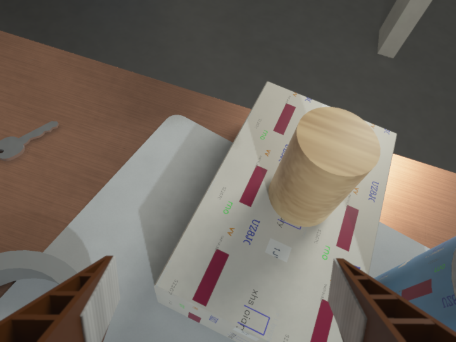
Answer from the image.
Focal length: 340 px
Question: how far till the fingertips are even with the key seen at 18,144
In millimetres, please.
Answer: 162

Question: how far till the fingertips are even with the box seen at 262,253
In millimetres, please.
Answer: 75

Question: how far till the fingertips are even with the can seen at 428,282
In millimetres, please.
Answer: 34

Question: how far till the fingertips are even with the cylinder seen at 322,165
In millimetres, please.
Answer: 55

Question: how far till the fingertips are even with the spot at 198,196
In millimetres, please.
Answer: 146

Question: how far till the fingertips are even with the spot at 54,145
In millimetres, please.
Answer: 169

